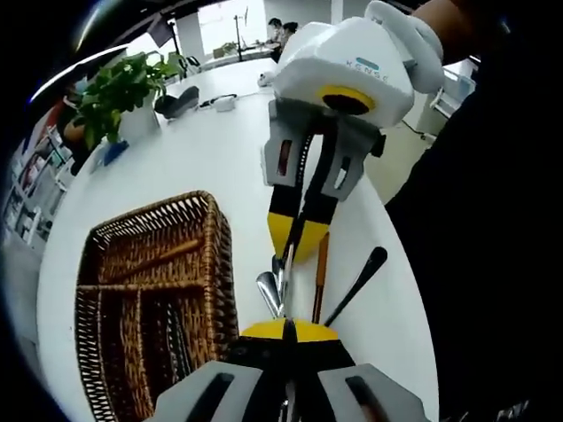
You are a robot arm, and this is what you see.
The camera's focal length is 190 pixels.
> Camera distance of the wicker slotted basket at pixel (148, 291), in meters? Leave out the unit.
0.132
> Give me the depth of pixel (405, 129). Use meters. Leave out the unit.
1.655
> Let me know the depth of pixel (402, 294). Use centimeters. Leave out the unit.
15.0
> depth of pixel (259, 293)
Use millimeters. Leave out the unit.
169
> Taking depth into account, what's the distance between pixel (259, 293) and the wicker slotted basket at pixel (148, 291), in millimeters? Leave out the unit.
113
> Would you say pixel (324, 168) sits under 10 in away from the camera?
Yes
